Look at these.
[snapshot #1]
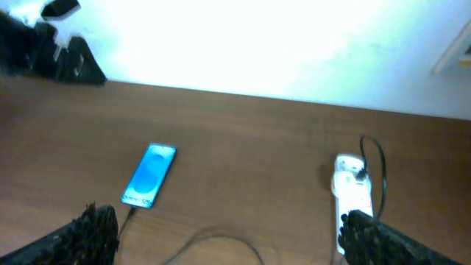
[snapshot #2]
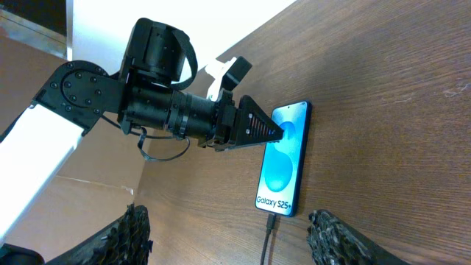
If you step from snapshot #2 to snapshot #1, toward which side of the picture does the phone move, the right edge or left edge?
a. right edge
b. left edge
b.
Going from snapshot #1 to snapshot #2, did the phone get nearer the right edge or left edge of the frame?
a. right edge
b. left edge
a.
